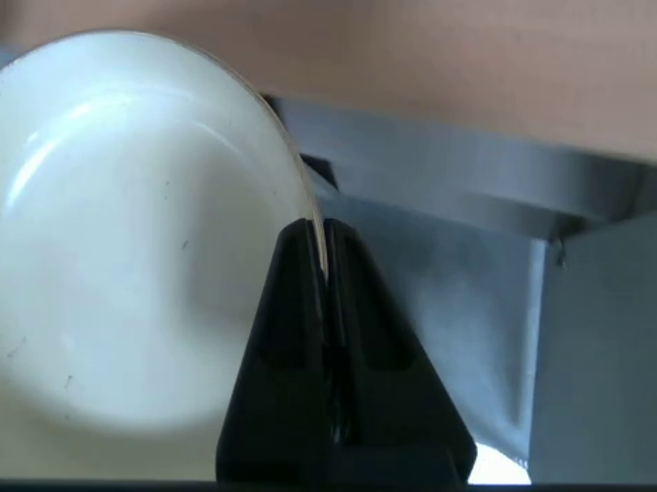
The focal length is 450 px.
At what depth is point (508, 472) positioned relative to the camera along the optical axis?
0.873 meters

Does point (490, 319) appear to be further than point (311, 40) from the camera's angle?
Yes

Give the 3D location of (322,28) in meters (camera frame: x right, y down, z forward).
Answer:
(-0.004, -0.103, 0.211)

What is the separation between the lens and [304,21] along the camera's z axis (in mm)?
213

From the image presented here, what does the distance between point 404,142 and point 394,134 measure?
1.5cm

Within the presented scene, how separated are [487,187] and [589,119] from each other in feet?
1.097

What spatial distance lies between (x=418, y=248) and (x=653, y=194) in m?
0.449

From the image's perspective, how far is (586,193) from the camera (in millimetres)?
489

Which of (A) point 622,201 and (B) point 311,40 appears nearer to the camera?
(B) point 311,40

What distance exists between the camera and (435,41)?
0.200 m

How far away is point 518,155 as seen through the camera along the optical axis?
506 mm

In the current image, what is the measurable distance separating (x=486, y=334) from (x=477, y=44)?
74.9 centimetres

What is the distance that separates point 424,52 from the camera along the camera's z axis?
0.200 meters

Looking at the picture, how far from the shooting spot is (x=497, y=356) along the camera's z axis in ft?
2.830

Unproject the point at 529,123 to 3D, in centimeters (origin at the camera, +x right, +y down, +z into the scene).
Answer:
(8.1, -5.0, 19.0)

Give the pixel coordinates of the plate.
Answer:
(96,234)

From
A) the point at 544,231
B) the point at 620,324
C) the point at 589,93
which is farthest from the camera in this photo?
the point at 544,231

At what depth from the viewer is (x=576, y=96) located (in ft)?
0.613
